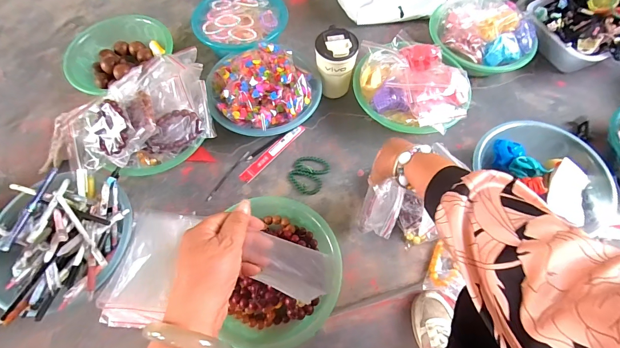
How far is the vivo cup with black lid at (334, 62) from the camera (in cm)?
68.2
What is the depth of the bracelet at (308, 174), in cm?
65.2
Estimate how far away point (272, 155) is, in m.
0.669
